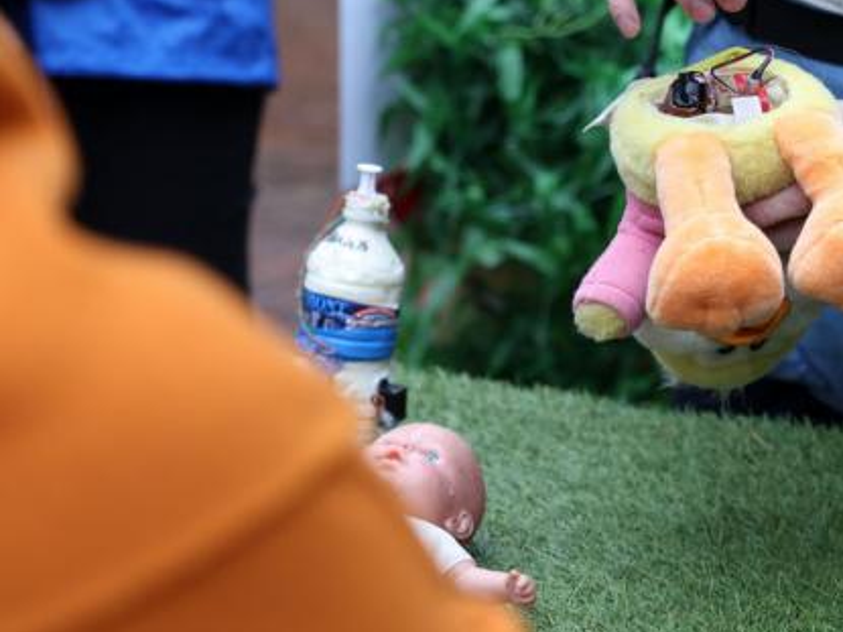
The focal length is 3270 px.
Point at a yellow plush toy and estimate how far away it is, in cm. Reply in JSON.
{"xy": [711, 238], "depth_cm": 182.3}
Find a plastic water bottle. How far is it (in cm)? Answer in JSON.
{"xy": [354, 299], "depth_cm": 210.9}
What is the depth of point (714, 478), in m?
2.220
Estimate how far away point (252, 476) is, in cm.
118.5
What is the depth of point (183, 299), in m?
1.192
